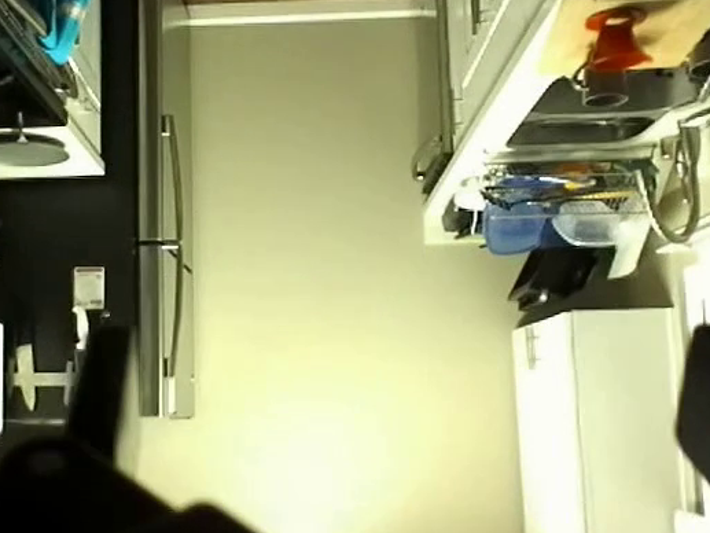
Question: Which of the spot at pixel 636,127 and the spot at pixel 261,382 is at the greater distance from the camera?
Answer: the spot at pixel 261,382

Question: In this picture, how far from the camera is the spot at pixel 690,33?
Answer: 2.11 m

Question: what depth is the spot at pixel 29,290 at
Answer: 3.04 m

Question: what depth is the spot at pixel 405,291 at
Answer: 3.86 m

Question: Tell me how far into the scene the spot at pixel 663,331 sits, measured from the camera.
Answer: 3.24 m

